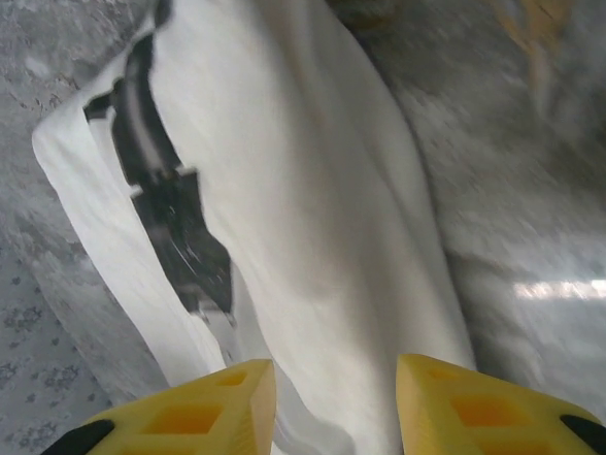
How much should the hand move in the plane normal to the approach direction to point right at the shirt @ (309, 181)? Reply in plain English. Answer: The in-plane displacement from the gripper axis to the shirt @ (309, 181) amounts to 6 millimetres to the left and 39 millimetres up.
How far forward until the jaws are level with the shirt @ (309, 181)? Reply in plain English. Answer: Along the tool axis, the shirt @ (309, 181) sits beyond the tool tip by 24 millimetres.
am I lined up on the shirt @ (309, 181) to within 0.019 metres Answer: Nope.
